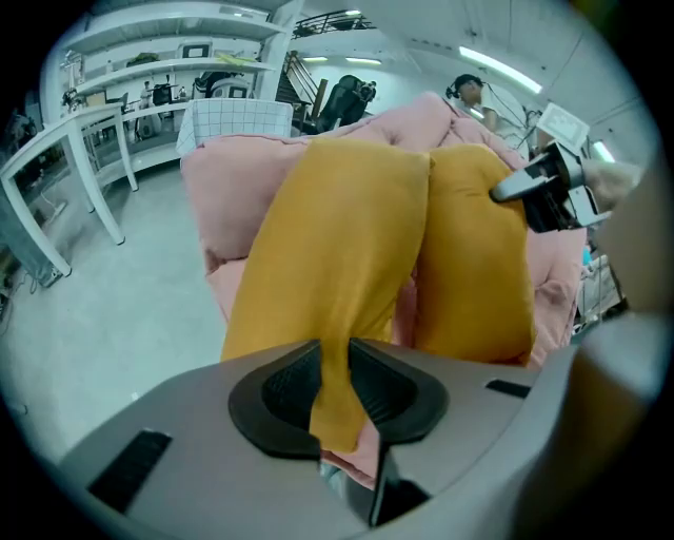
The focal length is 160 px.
- How far away does point x=258, y=190 sit from the point where this was shot, in m?
- 0.168 metres.
- Please compute the straight-line distance between point x=205, y=254 and point x=235, y=264. I need it in m.
- 0.045 metres.
- depth of point x=235, y=264
I need it in m.
- 0.201 metres.
